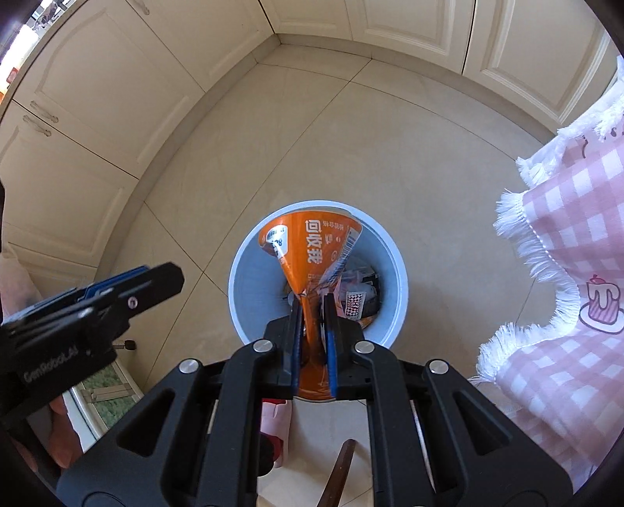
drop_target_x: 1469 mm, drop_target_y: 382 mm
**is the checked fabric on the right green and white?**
No, it's pinkish-purple and white

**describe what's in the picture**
A black gripper holds a crumpled orange wrapper over a light blue bin on a beige tiled floor, with cream cabinets behind and checked fringed fabric on the right.

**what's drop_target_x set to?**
1469 mm

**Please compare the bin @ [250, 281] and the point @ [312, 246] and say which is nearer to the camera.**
It's the point @ [312, 246].

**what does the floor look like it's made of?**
Glossy beige tiles

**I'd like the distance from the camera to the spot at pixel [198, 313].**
63 centimetres.

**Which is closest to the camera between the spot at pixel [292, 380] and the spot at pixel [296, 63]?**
That's the spot at pixel [292, 380].

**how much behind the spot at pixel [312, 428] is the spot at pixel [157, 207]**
Depth difference is 30 centimetres.

